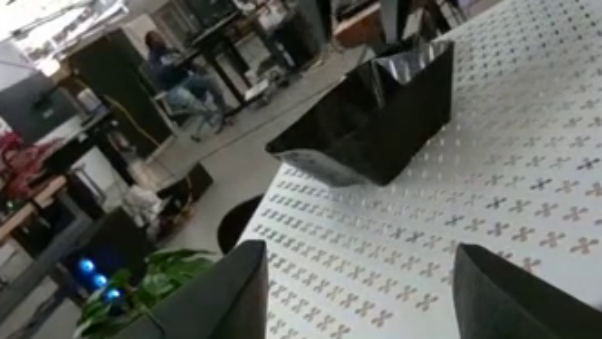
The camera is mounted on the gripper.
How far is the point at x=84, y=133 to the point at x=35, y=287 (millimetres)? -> 1138 mm or so.
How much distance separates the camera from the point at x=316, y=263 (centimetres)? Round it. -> About 29 cm.
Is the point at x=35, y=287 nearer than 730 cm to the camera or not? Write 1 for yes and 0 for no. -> 1
